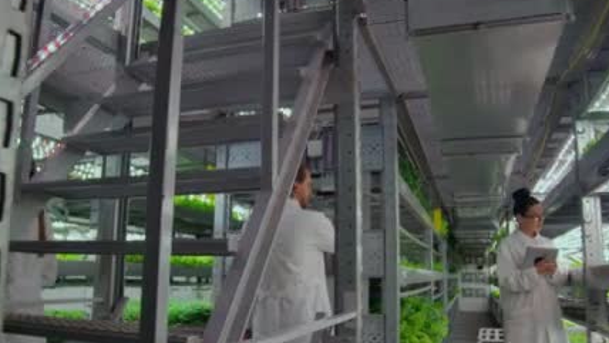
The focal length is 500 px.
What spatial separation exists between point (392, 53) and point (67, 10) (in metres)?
1.61

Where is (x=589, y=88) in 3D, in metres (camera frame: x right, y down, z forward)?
(1.73, -0.50, 3.20)

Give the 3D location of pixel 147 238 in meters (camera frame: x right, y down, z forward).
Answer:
(-0.31, 0.13, 0.95)

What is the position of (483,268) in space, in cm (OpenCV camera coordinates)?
(805, 440, 2295)

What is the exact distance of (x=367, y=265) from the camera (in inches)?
125

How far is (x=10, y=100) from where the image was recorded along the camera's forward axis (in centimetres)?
62

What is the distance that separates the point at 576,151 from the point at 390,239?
120 centimetres

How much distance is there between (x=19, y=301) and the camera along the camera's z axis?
69.6 inches

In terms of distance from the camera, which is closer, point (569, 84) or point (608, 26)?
point (608, 26)

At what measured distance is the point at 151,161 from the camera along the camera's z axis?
99 cm

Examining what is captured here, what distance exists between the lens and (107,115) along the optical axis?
2.16 metres

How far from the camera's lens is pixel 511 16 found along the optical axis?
1.98 m

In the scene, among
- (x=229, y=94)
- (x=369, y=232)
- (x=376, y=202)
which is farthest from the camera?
(x=376, y=202)

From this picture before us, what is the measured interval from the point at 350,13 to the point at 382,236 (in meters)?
1.55

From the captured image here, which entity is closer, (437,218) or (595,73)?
(595,73)

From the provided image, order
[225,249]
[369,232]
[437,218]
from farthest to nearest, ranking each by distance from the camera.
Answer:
[437,218] → [369,232] → [225,249]

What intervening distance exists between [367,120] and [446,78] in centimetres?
147

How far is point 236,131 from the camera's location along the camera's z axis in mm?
1790

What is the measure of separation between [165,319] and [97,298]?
1834 mm

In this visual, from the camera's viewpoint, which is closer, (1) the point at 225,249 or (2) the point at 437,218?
(1) the point at 225,249

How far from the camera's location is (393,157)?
3230mm

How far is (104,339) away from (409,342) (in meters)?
2.95

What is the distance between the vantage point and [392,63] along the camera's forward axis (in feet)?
9.36
